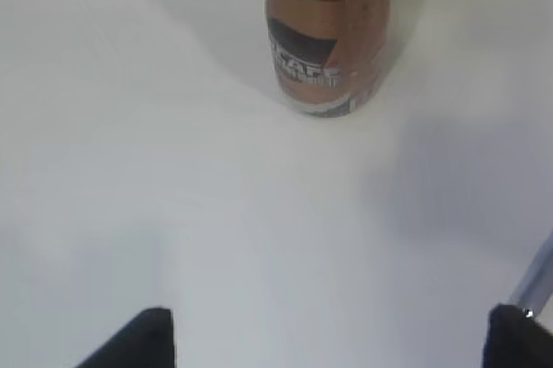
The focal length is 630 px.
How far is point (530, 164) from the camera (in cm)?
34.4
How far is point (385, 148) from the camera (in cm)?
34.8
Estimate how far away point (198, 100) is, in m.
0.358
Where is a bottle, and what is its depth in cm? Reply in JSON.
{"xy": [326, 0], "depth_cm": 25.3}
